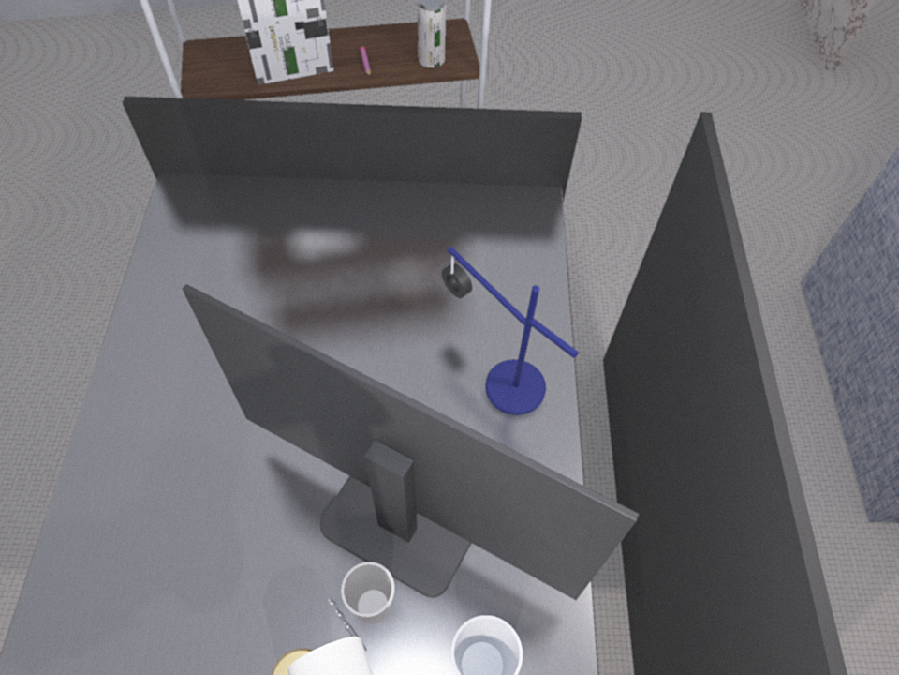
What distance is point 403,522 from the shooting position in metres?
1.029

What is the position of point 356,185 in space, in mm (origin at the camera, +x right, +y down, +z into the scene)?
(-193, -314, 1502)

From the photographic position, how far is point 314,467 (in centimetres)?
117.3

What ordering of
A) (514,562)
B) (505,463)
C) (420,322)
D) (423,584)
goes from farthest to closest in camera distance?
(420,322) > (423,584) > (514,562) > (505,463)

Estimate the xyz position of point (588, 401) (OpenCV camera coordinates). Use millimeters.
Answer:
(396, 182, 2067)

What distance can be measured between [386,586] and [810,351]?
5.466 feet

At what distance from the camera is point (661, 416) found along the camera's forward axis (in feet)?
5.064

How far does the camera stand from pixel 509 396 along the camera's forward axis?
1.233m

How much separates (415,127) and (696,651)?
1085 millimetres

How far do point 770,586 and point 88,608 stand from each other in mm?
971

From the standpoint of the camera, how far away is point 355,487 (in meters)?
1.146

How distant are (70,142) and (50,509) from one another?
1876 millimetres

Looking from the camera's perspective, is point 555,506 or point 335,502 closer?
point 555,506

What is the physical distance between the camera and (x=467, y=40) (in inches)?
59.37

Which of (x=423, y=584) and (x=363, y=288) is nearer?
(x=423, y=584)

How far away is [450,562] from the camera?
3.566 ft

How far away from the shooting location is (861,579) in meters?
1.818
